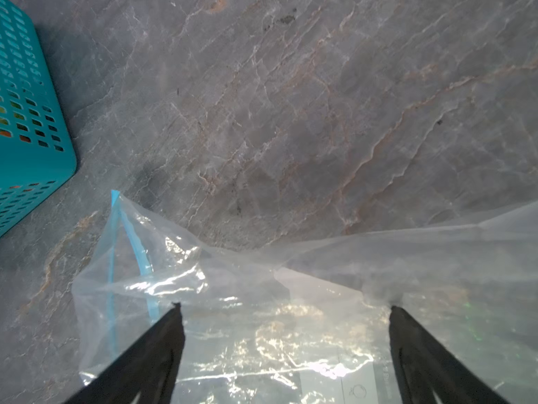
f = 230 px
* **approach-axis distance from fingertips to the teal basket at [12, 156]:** 11.9 centimetres
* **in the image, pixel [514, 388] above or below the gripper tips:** below
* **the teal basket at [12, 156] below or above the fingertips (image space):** above
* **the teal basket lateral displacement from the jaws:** 21.9 centimetres to the left
